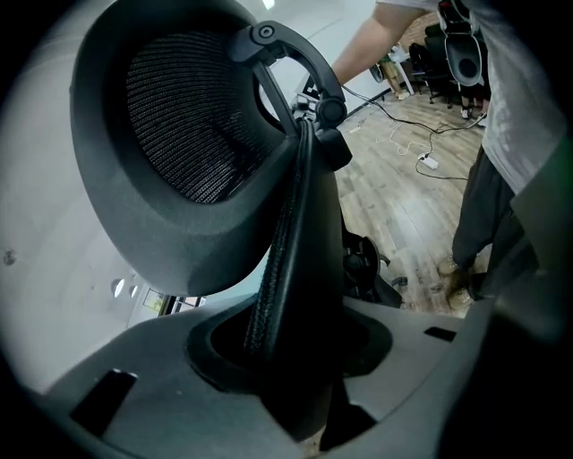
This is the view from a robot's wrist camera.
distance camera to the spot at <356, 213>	140 centimeters
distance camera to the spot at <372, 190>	140 centimeters
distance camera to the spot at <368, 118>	231 centimeters
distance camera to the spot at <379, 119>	200 centimeters
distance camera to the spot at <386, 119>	183 centimeters
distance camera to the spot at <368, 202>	137 centimeters
